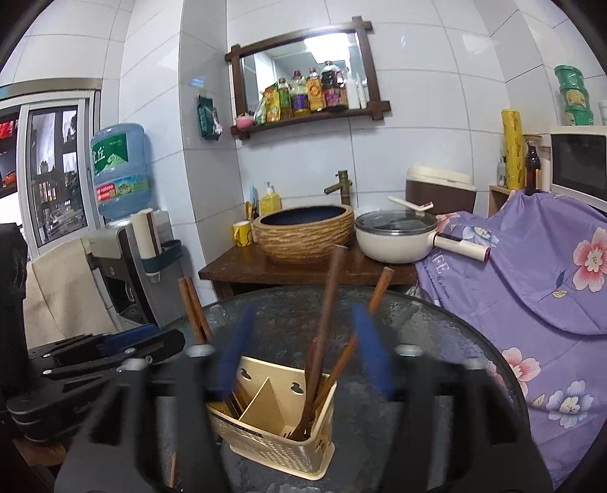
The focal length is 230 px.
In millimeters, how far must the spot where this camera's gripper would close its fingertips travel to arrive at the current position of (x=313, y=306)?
442

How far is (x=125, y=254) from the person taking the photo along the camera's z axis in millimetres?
665

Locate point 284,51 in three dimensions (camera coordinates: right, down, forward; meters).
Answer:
(-0.097, -0.984, 0.882)

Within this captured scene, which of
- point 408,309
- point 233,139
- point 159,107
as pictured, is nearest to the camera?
point 408,309

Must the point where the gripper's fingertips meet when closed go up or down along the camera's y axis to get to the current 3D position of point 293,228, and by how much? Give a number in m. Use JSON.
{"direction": "up", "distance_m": 0.088}

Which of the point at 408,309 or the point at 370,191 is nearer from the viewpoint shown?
the point at 408,309

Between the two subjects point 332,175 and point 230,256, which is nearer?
point 230,256

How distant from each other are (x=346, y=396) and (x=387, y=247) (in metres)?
0.46

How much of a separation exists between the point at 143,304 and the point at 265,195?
74.9 centimetres

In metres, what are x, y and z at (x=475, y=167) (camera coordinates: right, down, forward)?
(0.820, -0.370, 0.843)

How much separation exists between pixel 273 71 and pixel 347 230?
901mm

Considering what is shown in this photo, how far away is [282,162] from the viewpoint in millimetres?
1097

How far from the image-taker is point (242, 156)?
113.5 centimetres

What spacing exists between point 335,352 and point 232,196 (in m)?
0.93

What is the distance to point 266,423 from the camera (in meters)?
0.19

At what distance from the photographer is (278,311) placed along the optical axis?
551 millimetres

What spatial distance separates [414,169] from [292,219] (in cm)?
56.2

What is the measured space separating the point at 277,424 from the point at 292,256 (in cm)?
58.8

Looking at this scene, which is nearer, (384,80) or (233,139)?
(384,80)

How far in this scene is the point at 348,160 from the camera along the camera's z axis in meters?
1.01

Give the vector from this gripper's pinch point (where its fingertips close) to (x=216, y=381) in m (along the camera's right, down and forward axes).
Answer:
(-0.033, 0.013, -0.060)

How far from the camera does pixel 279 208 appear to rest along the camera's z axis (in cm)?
114.0

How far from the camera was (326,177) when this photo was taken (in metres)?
1.07

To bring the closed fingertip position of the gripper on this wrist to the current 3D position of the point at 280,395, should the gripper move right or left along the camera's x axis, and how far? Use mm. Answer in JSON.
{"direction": "left", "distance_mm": 25}

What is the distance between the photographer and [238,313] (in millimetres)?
556

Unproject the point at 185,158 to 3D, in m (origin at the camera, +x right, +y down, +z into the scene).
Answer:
(-0.461, -0.337, 0.784)

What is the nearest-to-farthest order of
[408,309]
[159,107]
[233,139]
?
[408,309] < [159,107] < [233,139]
